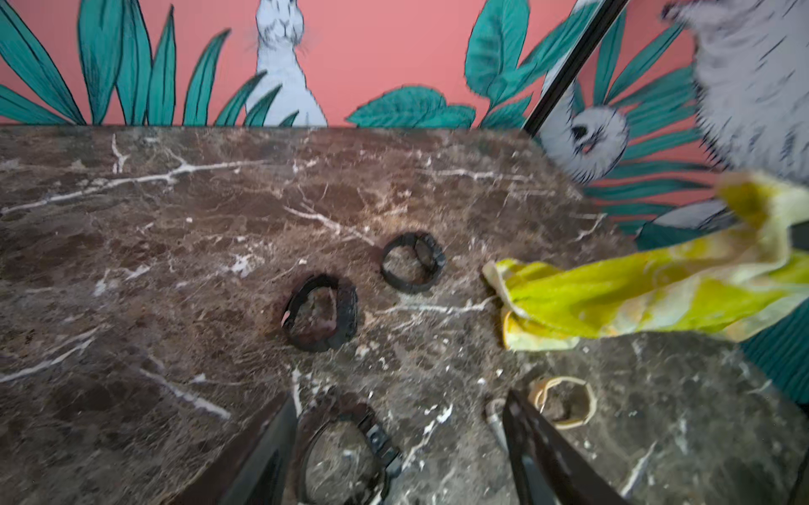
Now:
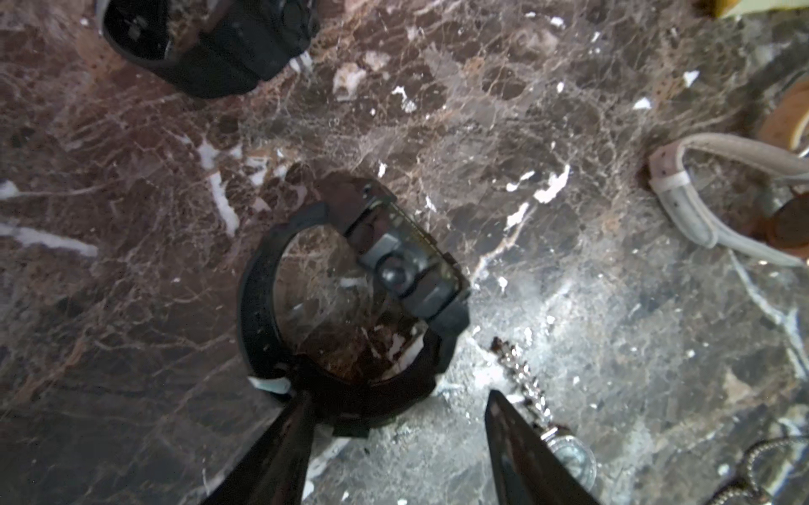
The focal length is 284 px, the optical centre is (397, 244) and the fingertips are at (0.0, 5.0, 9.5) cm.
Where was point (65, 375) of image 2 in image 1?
[184, 491]
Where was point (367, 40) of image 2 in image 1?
[371, 336]
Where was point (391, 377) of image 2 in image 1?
out of view
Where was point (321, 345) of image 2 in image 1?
[327, 490]
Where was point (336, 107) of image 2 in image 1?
[355, 362]
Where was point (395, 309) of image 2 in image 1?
[368, 472]
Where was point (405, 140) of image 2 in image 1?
[382, 382]
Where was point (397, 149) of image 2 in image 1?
[378, 385]
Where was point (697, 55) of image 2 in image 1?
[500, 363]
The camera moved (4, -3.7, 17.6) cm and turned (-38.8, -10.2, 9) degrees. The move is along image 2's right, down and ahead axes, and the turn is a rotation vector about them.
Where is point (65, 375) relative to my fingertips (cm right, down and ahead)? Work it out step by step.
Match in image 1: (184, 491)
Lens distortion: small
Corrected for the turn = (184, 491) rotated by (38.8, 10.2, -9) degrees = (311, 263)
Parallax in x = 311 - 65 = 246 px
Pixels from centre = 311 - 397 = -86 px
Depth = (focal length × move right - pixels from centre × move ahead) / parallax = (284 × 4 - (-86) × 17.6) / 246 = (1136 - (-1513.6)) / 246 = 2649.6 / 246 = 10.8 cm
Right of the camera ≈ -12.7 cm
Down from the camera ≈ 4.7 cm
Offset = (right, down, depth) - fingertips = (-12.7, 4.7, 10.8) - (0.0, 5.0, 9.5) = (-12.7, -0.3, 1.3) cm
Between the fingers? no
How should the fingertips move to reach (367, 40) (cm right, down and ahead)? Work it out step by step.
Match in image 1: (371, 336)
Lens distortion: small, but non-square pixels can throw off triangulation
Depth by eye ≈ 12.5 cm
Right of the camera ≈ -1.3 cm
Down from the camera ≈ -8.4 cm
Offset = (right, down, depth) - fingertips = (-1.3, -8.4, 12.5) - (0.0, 5.0, 9.5) = (-1.3, -13.4, 3.0) cm
Between the fingers? no
